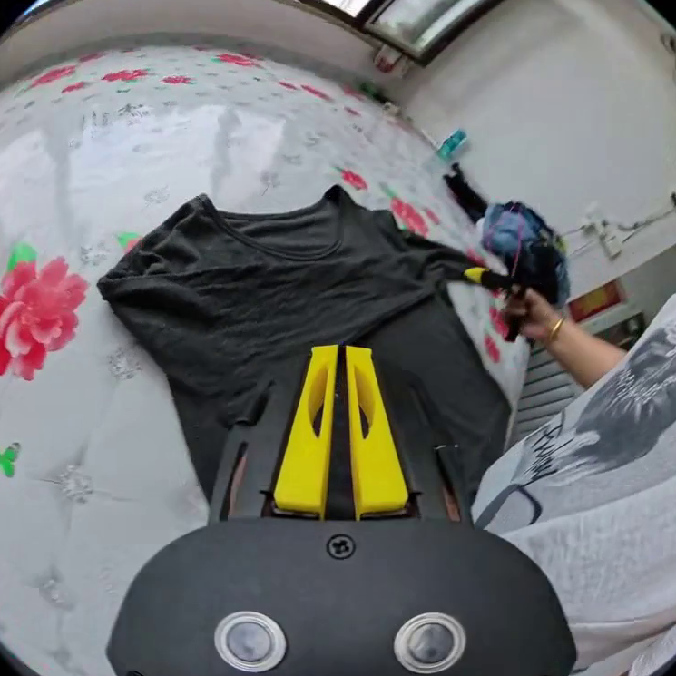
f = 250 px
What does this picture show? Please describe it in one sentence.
A dark long-sleeved top lies on a pale surface with a red flower pattern, while a gripper with yellow jaws points at it and a person on the right holds another yellow-tipped tool at its sleeve.

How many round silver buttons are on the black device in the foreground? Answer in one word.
Two

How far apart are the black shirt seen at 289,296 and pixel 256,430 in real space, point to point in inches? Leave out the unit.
7.8

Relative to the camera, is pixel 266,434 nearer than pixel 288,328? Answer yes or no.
yes

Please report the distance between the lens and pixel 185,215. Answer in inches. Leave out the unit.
8.7

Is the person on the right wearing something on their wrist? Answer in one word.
Yes

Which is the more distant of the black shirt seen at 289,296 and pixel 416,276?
pixel 416,276

